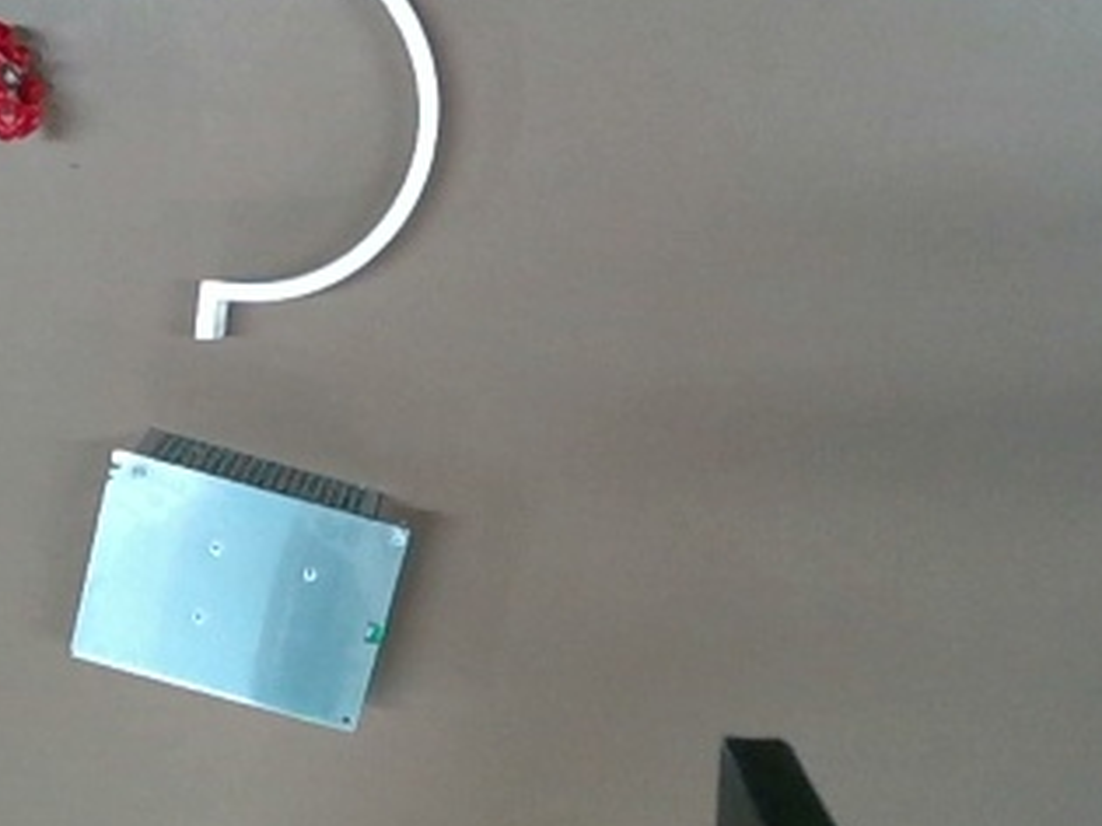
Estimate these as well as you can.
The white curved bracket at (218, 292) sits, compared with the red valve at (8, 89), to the right in the photo.
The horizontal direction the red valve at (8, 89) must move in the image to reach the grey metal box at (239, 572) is right.
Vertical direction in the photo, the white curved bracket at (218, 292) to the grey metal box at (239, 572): down.
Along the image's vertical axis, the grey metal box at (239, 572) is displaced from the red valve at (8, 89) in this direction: down.
